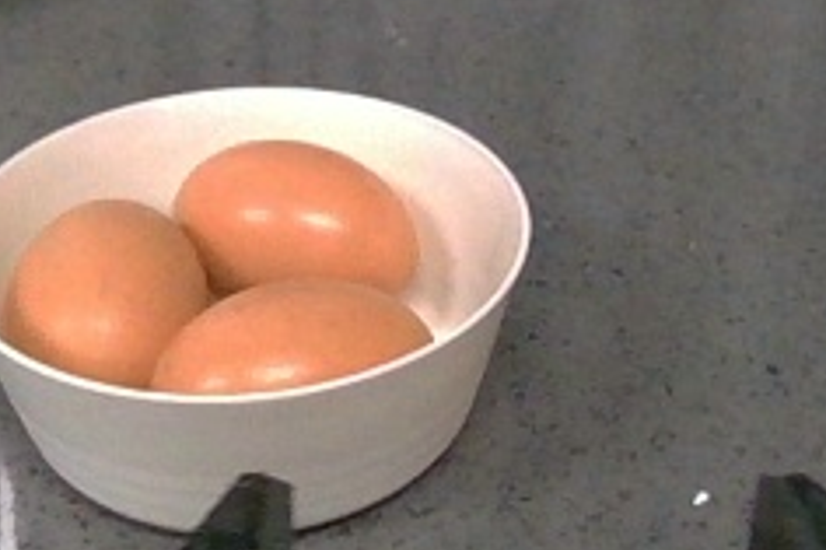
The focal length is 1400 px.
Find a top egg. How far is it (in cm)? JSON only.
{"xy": [264, 208], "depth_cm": 30.3}
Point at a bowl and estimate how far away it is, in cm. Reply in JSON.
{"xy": [351, 443], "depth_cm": 25.2}
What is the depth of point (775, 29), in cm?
48.1
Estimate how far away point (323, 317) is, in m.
0.260
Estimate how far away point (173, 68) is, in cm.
45.7
